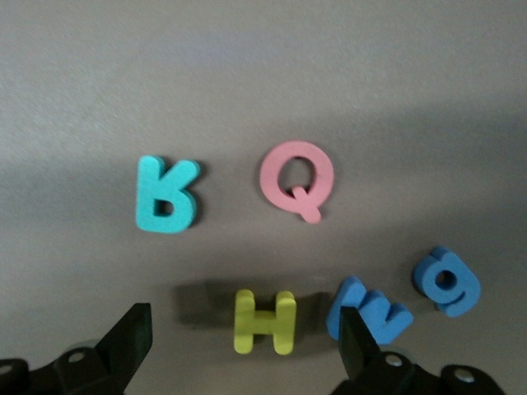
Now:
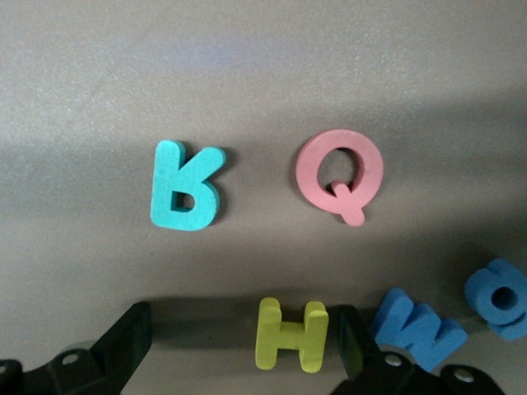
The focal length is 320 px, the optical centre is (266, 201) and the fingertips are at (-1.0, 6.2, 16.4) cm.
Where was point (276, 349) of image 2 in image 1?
[252, 334]
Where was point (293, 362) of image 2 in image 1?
[268, 345]
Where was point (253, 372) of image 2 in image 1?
[233, 356]
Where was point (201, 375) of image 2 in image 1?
[187, 362]
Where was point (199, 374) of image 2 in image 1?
[186, 361]
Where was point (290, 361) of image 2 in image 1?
[265, 345]
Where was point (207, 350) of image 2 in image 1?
[192, 339]
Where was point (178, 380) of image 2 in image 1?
[167, 368]
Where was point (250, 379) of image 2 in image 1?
[231, 363]
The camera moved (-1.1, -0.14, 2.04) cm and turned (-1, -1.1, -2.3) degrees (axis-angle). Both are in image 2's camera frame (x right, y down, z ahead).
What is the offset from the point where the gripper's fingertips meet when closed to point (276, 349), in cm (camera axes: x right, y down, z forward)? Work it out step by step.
In image 1: (252, 334)
Lens distortion: small
With the camera's turn undone = (252, 334) rotated by (1, 1.1, 2.3) degrees = (253, 327)
Shift in x = 253 − 276 = -23 px
Pixels from centre = 253 − 266 = -13 px
Depth = (focal length × move right − pixels from centre × move ahead) ÷ shift = (320 × (-1.1) − (-13) × 2.04) ÷ (-23) = (-352 − (-26.52)) ÷ (-23) = -325.48 ÷ (-23) = 14.2 cm
Right of the camera = (x − centre x) × depth ÷ focal length = (276 − 266) × 14.2 ÷ 320 = 0.4 cm
Down from the camera = (y − centre y) × depth ÷ focal length = (349 − 201) × 14.2 ÷ 320 = 6.6 cm
Offset = (right, down, depth) − fingertips = (0.4, 6.6, 14.2) − (-1.0, 6.2, 16.4) = (1.4, 0.4, -2.2) cm
Is that point where the fingertips would close? yes
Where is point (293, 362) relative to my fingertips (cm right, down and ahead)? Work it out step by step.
In image 1: (268, 345)
Lens distortion: small
With the camera's turn undone = (268, 345) rotated by (1, 1.1, 2.3) degrees = (268, 338)
Shift in x = 268 − 293 = -25 px
Pixels from centre = 268 − 266 = 2 px
Depth = (focal length × move right − pixels from centre × move ahead) ÷ shift = (320 × (-1.1) − 2 × 2.04) ÷ (-25) = (-352 − 4.08) ÷ (-25) = -356.08 ÷ (-25) = 14.2 cm
Right of the camera = (x − centre x) × depth ÷ focal length = (293 − 266) × 14.2 ÷ 320 = 1.2 cm
Down from the camera = (y − centre y) × depth ÷ focal length = (362 − 201) × 14.2 ÷ 320 = 7.1 cm
Offset = (right, down, depth) − fingertips = (1.2, 7.1, 14.2) − (-1.0, 6.2, 16.4) = (2.2, 0.9, -2.2) cm
Is that point where the fingertips would close? maybe
